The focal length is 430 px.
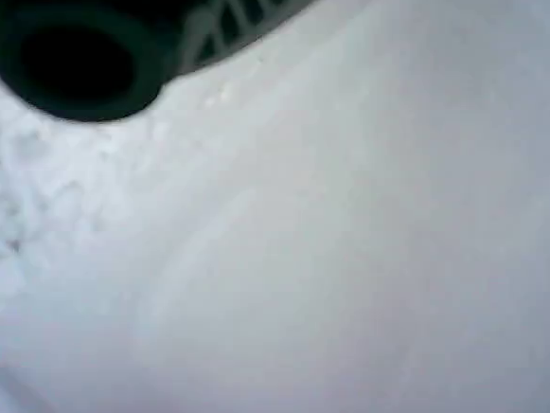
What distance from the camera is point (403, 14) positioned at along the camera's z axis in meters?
0.191

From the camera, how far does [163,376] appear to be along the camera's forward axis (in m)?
0.254

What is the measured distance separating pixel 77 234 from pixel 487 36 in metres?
0.224

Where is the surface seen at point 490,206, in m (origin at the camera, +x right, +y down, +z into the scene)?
(0.112, 0.000, 0.219)

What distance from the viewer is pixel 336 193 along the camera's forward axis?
21.9cm

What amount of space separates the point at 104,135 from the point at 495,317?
23.1 cm

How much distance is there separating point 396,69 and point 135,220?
150 mm

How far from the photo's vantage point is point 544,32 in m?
0.192

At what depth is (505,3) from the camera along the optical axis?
0.619 ft

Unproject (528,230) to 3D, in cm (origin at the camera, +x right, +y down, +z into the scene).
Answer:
(13.4, 1.3, 22.3)

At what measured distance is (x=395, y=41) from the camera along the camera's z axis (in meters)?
0.195

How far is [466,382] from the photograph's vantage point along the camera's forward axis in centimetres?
25.3

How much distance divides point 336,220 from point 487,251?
0.275 feet

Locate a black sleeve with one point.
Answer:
(70,64)

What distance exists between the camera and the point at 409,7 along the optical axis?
0.623ft
